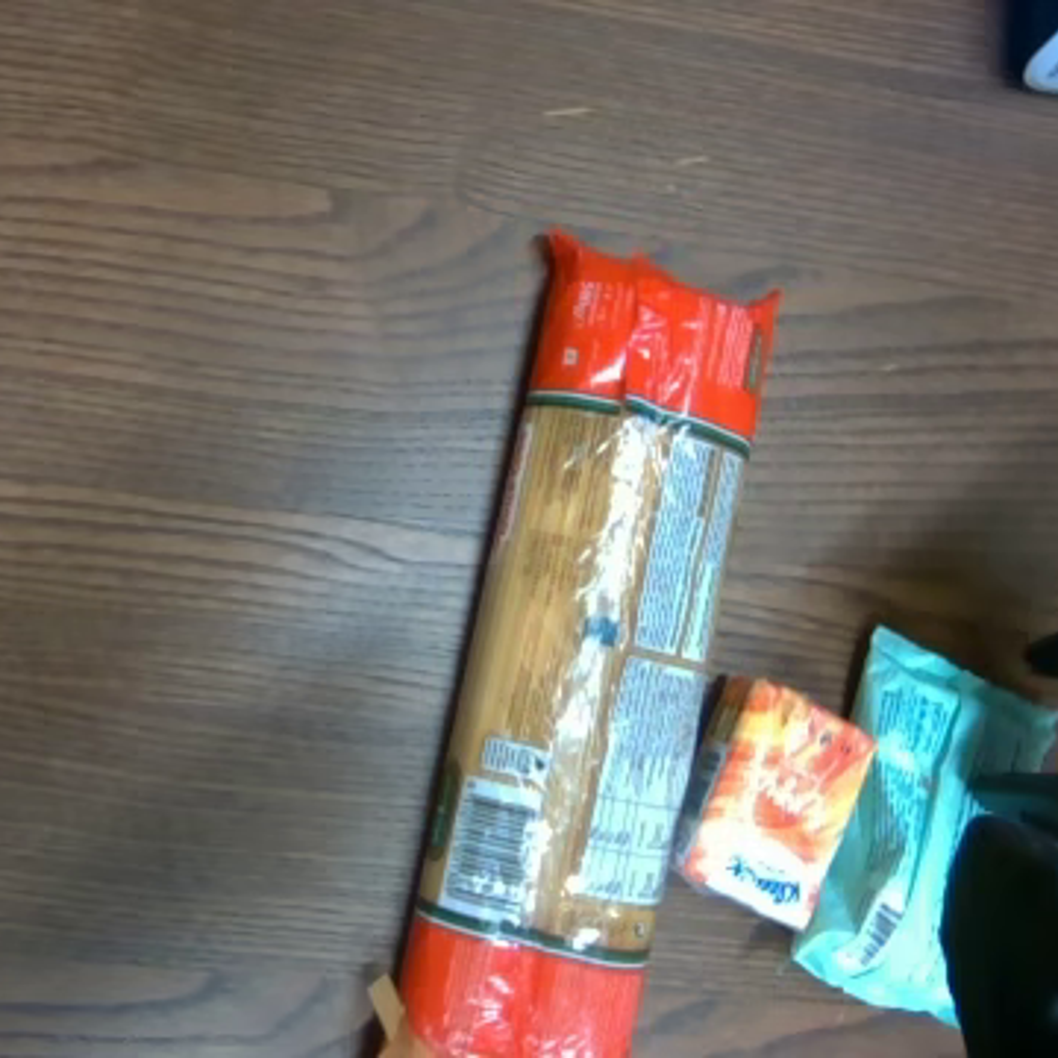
[INFO] the barcode at (489, 856) physical width: 2.5cm
[INFO] Distance (the barcode at (489, 856), the packet at (959, 730)): 18.2cm
[INFO] the barcode at (489, 856) max extent: 4.1cm
